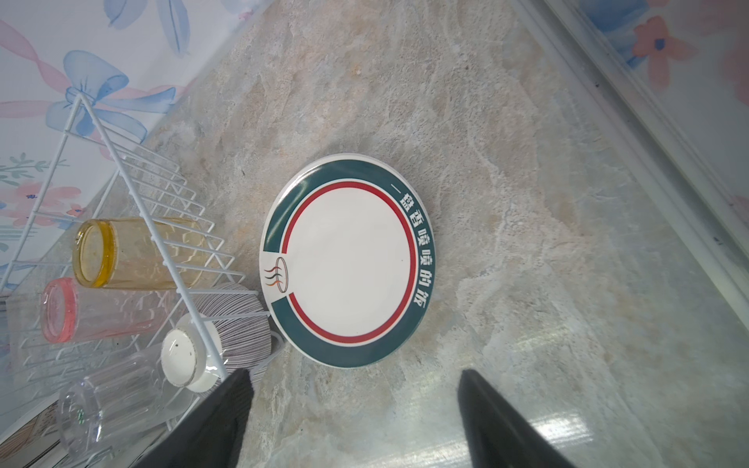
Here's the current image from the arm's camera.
Is the pink tumbler @ (84, 314) closer to the image's right edge than to its left edge?
no
If a perception system reported the pink tumbler @ (84, 314)'s side relative to the gripper in the camera view without error, which side would it report, left or right?
left
